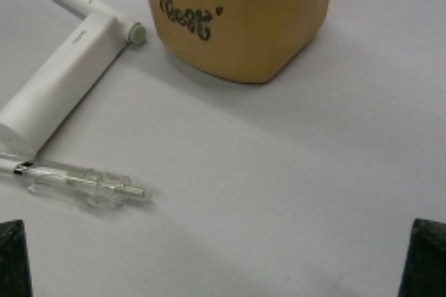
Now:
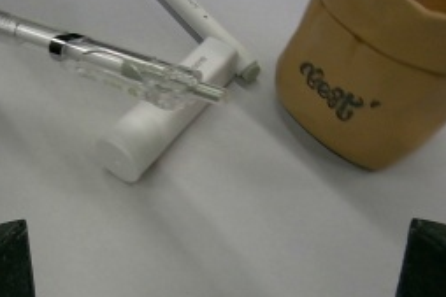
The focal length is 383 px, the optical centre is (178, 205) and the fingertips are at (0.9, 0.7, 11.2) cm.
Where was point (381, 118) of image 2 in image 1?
[233, 23]
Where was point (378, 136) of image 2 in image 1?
[241, 43]
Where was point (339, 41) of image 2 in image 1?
out of view
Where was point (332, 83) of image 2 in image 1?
[182, 7]
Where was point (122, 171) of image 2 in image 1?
[18, 149]
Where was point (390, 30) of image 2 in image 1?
out of view
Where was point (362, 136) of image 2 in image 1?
[228, 49]
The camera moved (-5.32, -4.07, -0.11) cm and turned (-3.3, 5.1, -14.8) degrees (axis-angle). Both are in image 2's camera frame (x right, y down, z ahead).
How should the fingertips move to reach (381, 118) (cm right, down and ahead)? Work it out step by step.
In image 1: (233, 23)
Lens distortion: small
Without the rotation = (233, 23) rotated by (3.3, -5.1, 14.8) degrees = (248, 14)
Disparity in x = 248 - 381 = -133 px
Pixels from centre = 248 - 178 = 70 px
Depth = (focal length · move right - pixels from centre · move ahead) / disparity = (383 · (-5.32) - 70 · (-0.11)) / (-133) = (-2037.56 - (-7.7)) / (-133) = -2029.86 / (-133) = 15.3 cm
Right of the camera = (x - centre x) · depth / focal length = (381 - 178) · 15.3 / 383 = 8.1 cm
Down from the camera = (y - centre y) · depth / focal length = (118 - 205) · 15.3 / 383 = -3.5 cm
From the fingertips = (right, down, depth) - fingertips = (8.1, -3.5, 15.3) - (0.9, 0.7, 11.2) = (7.2, -4.2, 4.1) cm
Is that point where the fingertips would close? no
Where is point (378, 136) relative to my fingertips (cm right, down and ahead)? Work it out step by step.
In image 1: (241, 43)
Lens distortion: small
Without the rotation = (241, 43) rotated by (3.3, -5.1, 14.8) degrees = (250, 37)
Disparity in x = 250 - 378 = -128 px
Pixels from centre = 250 - 178 = 72 px
Depth = (focal length · move right - pixels from centre · move ahead) / disparity = (383 · (-5.32) - 72 · (-0.11)) / (-128) = (-2037.56 - (-7.92)) / (-128) = -2029.64 / (-128) = 15.9 cm
Right of the camera = (x - centre x) · depth / focal length = (378 - 178) · 15.9 / 383 = 8.3 cm
Down from the camera = (y - centre y) · depth / focal length = (136 - 205) · 15.9 / 383 = -2.9 cm
From the fingertips = (right, down, depth) - fingertips = (8.3, -2.9, 15.9) - (0.9, 0.7, 11.2) = (7.4, -3.6, 4.7) cm
Is that point where the fingertips would close? no
